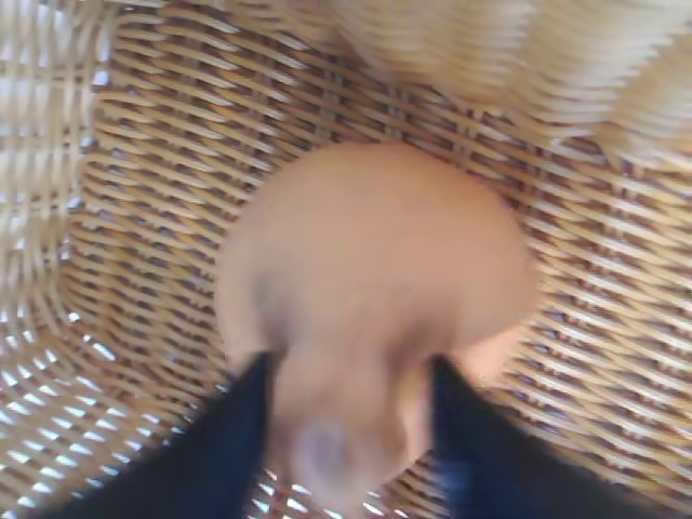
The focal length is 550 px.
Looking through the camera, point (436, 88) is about 151 millimeters away.
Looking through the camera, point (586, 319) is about 157 millimeters away.
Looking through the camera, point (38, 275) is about 189 millimeters away.
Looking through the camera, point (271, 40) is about 163 millimeters away.
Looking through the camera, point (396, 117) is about 159 millimeters away.
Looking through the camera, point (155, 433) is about 182 millimeters away.
